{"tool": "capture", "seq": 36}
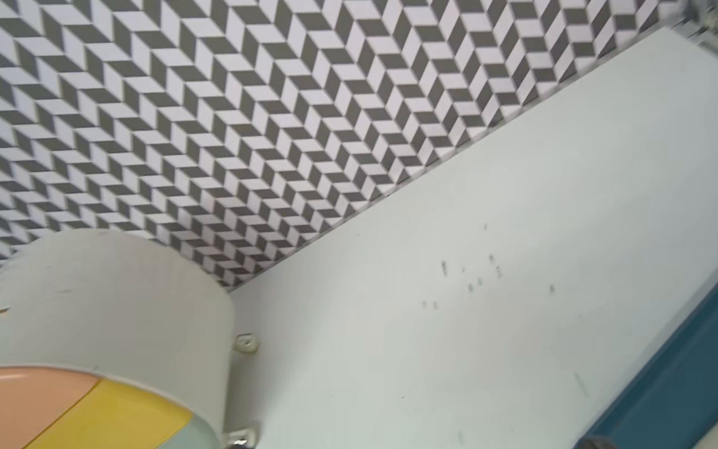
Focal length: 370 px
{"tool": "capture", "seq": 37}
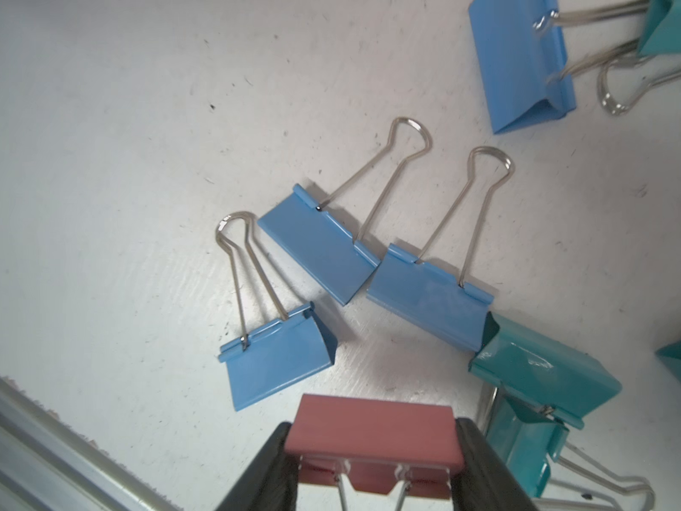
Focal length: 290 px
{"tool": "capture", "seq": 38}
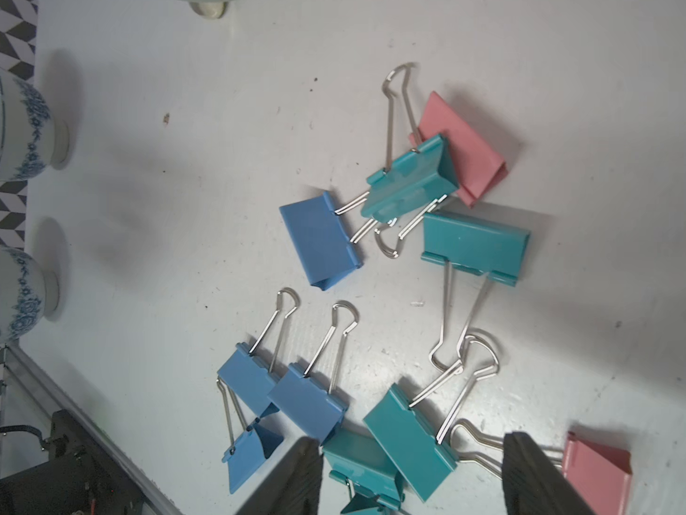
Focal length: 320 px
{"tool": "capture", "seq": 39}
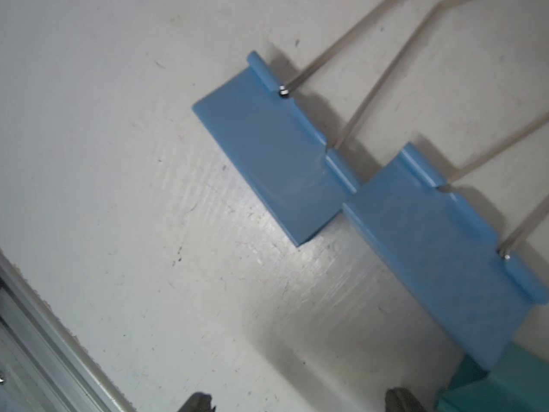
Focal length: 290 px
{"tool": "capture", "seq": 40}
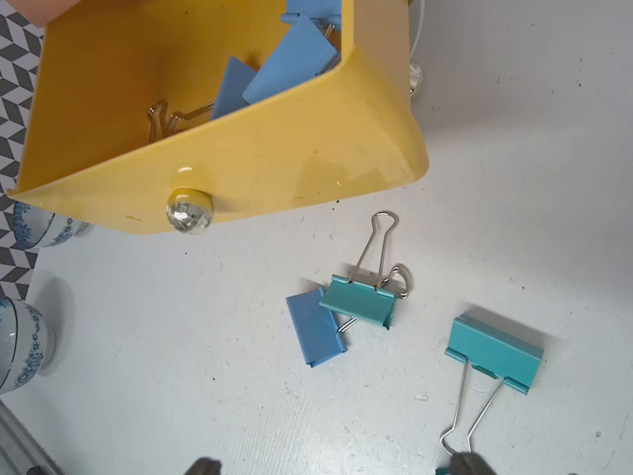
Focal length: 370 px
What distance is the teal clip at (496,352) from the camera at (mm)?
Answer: 216 mm.
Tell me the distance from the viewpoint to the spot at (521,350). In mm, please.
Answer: 210 mm.
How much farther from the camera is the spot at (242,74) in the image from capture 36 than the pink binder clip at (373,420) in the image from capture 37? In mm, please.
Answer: 375 mm.
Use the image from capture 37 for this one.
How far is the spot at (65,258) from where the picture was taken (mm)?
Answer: 153 mm.
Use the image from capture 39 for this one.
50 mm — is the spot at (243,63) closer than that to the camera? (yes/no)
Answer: No.
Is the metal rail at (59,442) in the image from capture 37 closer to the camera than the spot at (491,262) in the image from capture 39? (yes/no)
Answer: No.
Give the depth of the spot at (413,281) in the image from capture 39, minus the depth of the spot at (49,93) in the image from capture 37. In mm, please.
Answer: -80 mm.
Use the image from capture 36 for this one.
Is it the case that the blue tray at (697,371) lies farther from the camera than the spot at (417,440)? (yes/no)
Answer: No.
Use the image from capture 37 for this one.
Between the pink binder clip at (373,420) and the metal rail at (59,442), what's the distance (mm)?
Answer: 186 mm.
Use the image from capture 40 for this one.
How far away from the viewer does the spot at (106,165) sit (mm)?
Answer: 159 mm.
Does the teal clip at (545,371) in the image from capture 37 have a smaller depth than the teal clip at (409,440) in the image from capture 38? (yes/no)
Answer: Yes.
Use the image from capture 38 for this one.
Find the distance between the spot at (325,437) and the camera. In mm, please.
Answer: 187 mm.
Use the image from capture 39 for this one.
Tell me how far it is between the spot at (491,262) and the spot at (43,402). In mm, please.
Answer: 251 mm.
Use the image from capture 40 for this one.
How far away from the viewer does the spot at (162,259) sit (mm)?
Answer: 379 mm.
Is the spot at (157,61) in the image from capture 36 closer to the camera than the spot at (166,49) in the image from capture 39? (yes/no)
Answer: No.
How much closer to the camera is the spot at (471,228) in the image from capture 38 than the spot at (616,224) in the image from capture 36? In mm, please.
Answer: 150 mm.
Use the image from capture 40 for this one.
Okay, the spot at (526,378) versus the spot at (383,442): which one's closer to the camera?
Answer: The spot at (526,378).
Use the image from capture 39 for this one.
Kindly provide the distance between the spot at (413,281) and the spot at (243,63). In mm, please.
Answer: 80 mm.
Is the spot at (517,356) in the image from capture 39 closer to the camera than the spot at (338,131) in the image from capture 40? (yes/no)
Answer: Yes.
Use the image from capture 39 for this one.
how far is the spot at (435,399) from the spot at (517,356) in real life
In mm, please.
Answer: 26 mm.
